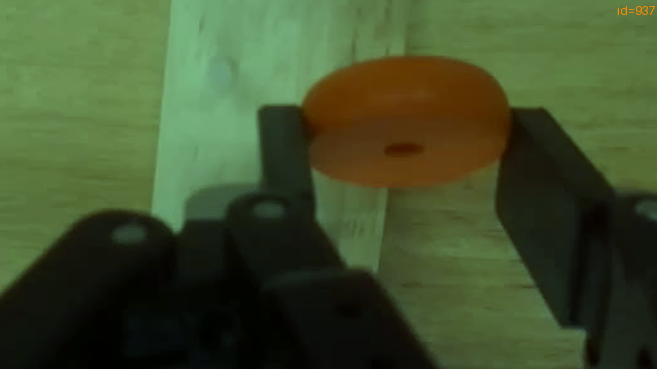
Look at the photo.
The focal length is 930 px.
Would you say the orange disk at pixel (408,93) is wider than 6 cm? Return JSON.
{"estimate": false}
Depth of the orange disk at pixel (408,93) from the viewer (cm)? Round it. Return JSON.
{"estimate_cm": 15}
